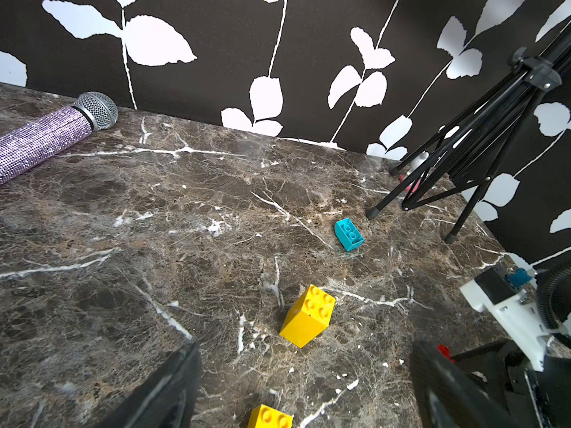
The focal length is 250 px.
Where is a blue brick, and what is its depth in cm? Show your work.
Position in the image: (348, 233)
Edge pixels: (339, 220), (356, 247)
Size in pixels = √((356 − 339)² + (247 − 220)²) = 32 px
Actual size ≈ 5.4 cm
Depth = focal length × actual size ÷ size in pixels = 250 × 5.4 ÷ 32 = 42.2 cm
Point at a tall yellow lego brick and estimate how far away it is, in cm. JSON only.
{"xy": [306, 322], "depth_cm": 25.6}
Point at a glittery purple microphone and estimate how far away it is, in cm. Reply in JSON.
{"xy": [72, 125], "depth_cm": 32.8}
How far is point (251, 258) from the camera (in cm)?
34.9
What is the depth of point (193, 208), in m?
0.36
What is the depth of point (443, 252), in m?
0.53
